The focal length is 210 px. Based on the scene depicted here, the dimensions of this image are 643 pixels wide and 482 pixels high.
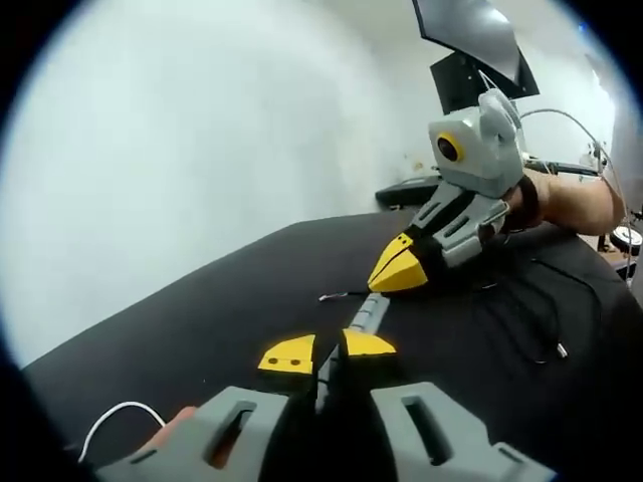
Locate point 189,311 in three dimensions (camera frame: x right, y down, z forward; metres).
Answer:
(-0.175, 0.090, 0.221)

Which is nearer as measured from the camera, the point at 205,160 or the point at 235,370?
the point at 235,370

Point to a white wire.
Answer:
(130, 404)

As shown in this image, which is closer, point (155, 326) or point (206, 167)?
point (155, 326)

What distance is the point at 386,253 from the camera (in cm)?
18.4

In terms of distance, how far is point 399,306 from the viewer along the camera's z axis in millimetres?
159

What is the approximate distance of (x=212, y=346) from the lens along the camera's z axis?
149mm

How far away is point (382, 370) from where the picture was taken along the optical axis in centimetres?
6.8

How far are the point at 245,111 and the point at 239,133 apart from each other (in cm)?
8.3

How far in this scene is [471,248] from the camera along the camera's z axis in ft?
0.43

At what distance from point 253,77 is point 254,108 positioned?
0.14m

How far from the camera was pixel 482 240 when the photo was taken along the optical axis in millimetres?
129

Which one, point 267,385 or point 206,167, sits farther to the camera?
point 206,167

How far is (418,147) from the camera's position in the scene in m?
1.78

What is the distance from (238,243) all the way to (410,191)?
101.2 centimetres

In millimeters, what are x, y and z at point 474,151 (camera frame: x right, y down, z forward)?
(108, -65, 115)

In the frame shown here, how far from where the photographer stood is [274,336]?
0.509 ft

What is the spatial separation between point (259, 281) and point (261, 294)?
42mm

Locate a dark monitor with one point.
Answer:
(472, 30)
